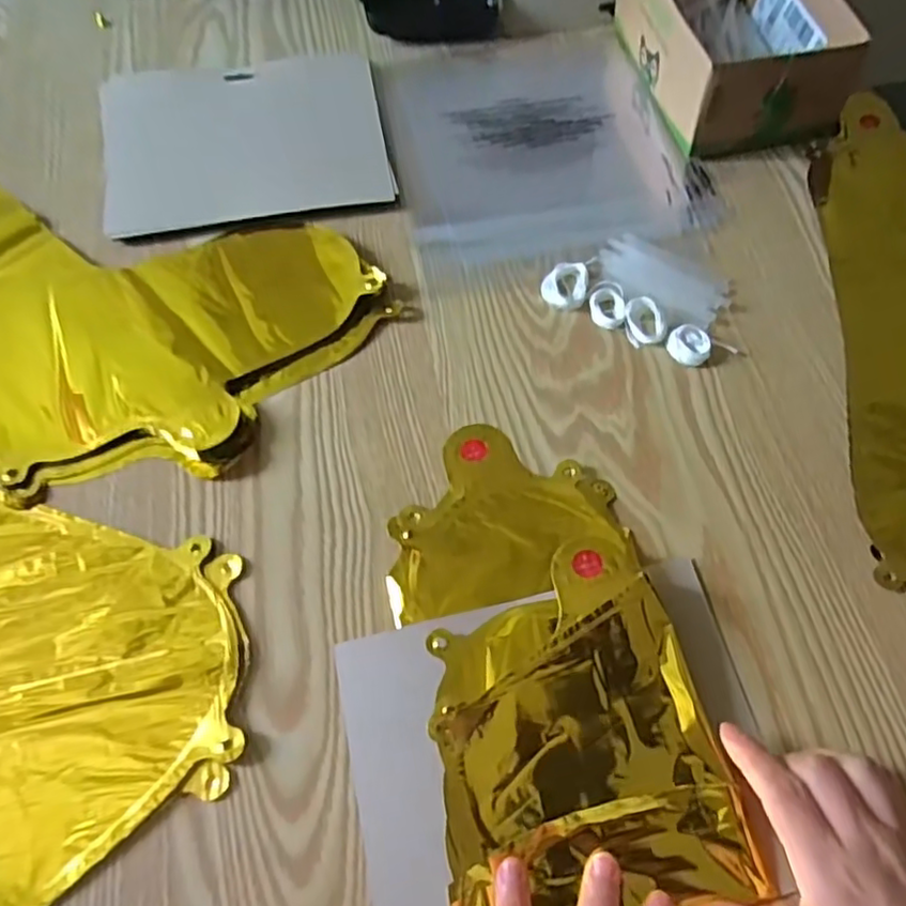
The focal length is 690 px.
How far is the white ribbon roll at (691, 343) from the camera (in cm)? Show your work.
Edge pixels: (665, 345), (712, 345)
True size: about 3.0 cm
Size in pixels = 712 - 665 = 47 px
Depth = focal length * true size / size in pixels = 690 * 3.0 / 47 = 44.0 cm
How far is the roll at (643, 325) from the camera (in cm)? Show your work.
Edge pixels: (646, 296), (646, 346)
True size: about 3.2 cm
Size in pixels = 346 - 296 = 50 px
Depth = focal length * true size / size in pixels = 690 * 3.2 / 50 = 44.2 cm
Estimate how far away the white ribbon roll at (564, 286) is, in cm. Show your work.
Edge pixels: (540, 285), (589, 285)
True size: about 3.3 cm
Size in pixels = 589 - 540 = 49 px
Depth = focal length * true size / size in pixels = 690 * 3.3 / 49 = 46.5 cm
